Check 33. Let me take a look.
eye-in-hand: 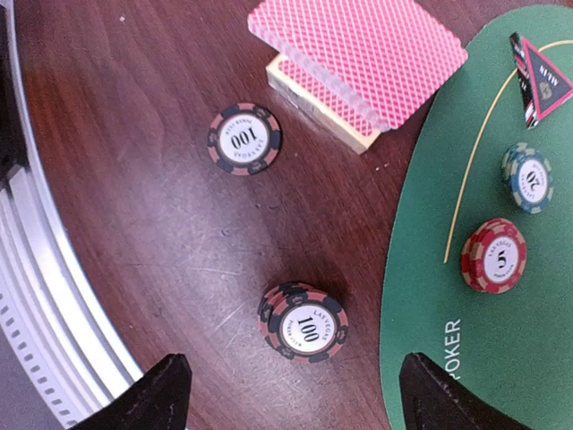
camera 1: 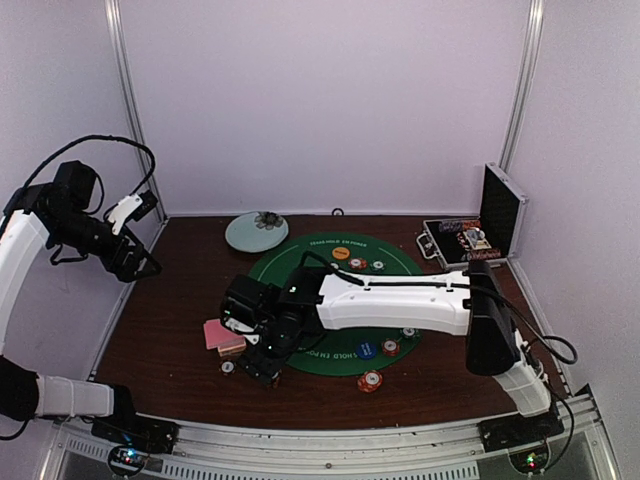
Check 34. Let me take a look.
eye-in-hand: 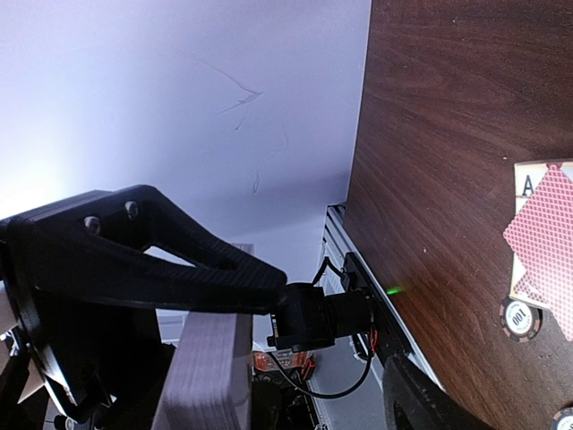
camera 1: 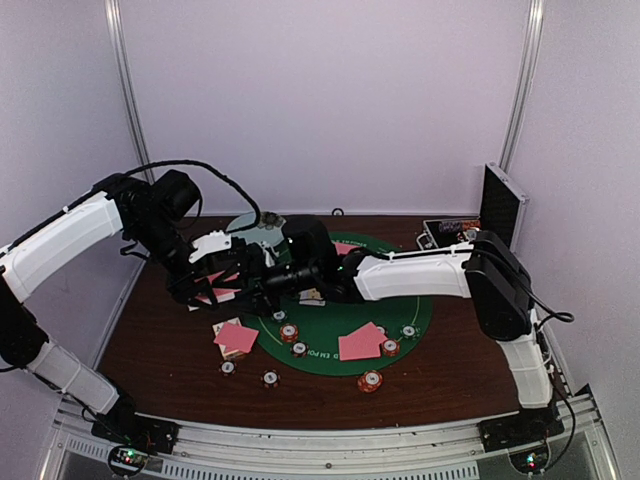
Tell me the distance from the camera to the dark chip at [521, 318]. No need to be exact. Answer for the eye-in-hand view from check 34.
0.17 metres

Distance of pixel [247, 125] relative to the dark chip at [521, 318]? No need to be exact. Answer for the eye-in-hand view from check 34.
0.43 metres

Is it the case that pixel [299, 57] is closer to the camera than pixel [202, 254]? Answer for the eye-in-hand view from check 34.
no

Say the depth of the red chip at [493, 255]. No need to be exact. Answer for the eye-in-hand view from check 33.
0.14 metres

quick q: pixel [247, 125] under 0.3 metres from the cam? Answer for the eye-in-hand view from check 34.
no

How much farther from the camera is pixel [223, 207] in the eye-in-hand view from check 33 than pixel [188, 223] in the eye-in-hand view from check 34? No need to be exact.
0.05 metres

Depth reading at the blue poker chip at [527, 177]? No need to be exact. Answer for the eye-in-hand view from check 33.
0.14 metres

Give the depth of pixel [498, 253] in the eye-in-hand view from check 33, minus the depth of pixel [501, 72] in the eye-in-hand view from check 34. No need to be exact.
-0.03 metres

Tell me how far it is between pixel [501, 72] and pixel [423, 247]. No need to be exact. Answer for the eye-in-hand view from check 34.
0.19 metres

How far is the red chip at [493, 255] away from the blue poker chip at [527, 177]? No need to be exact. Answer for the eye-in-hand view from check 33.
0.05 metres

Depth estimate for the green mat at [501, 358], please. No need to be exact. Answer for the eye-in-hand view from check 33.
0.16 metres

